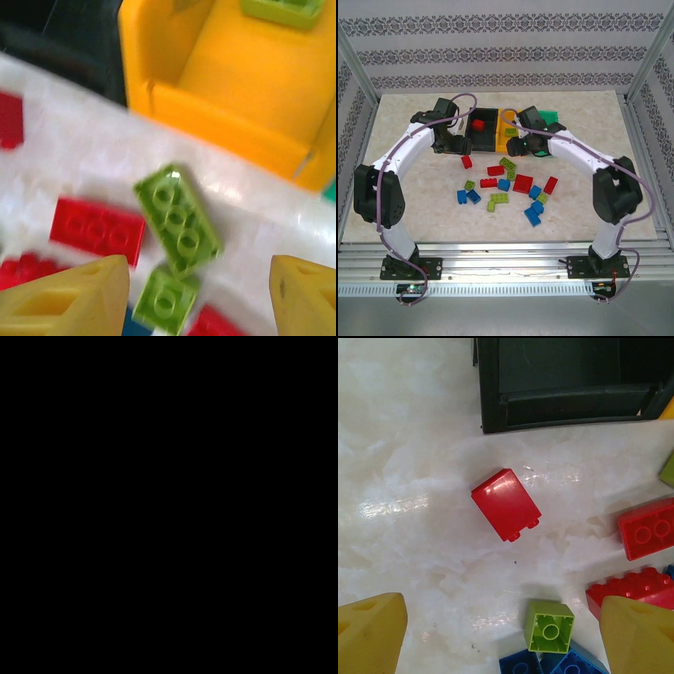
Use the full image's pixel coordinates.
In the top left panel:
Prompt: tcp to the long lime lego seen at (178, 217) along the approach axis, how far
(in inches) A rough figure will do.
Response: about 3 in

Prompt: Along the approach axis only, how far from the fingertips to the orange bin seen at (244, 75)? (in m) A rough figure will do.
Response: about 0.14 m

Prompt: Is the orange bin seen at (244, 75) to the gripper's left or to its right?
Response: right

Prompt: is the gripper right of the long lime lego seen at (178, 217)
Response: yep

